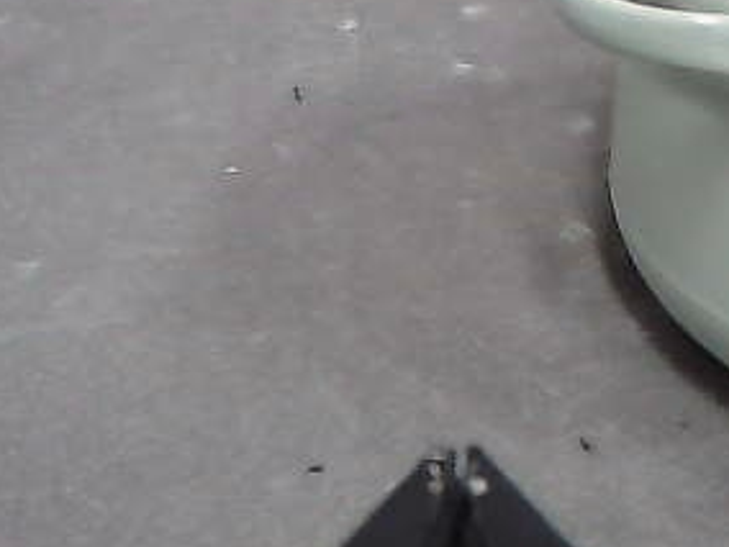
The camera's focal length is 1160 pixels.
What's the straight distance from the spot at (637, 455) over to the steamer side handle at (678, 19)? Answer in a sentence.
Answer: Taking depth into account, the spot at (637, 455) and the steamer side handle at (678, 19) are 12 centimeters apart.
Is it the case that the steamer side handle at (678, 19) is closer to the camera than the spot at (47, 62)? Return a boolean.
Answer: True
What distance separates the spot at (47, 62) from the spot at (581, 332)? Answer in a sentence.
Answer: The actual distance between the spot at (47, 62) and the spot at (581, 332) is close to 34 centimeters.
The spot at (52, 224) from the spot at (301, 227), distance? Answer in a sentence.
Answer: The distance of the spot at (52, 224) from the spot at (301, 227) is about 9 centimeters.
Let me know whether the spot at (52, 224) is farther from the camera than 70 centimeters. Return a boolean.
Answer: False
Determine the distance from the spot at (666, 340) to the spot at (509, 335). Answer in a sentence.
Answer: Going straight from the spot at (666, 340) to the spot at (509, 335) covers 5 centimeters.
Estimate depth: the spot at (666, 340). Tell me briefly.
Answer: The depth of the spot at (666, 340) is 35 centimeters.
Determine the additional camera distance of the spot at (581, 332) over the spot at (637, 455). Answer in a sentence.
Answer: Behind the spot at (637, 455), at a greater camera distance, sits the spot at (581, 332), by 5 centimeters.
